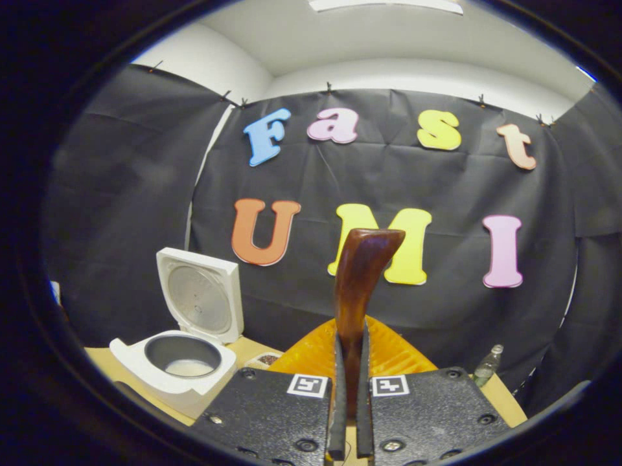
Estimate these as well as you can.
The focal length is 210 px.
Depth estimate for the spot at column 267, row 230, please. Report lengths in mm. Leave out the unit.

839

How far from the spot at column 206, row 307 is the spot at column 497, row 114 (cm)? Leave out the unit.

146.1

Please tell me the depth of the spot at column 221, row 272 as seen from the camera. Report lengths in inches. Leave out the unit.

14.4

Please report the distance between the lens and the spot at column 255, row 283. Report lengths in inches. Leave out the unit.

32.0

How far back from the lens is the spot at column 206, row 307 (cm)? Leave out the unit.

37.6

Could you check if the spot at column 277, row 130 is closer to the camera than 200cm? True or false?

true

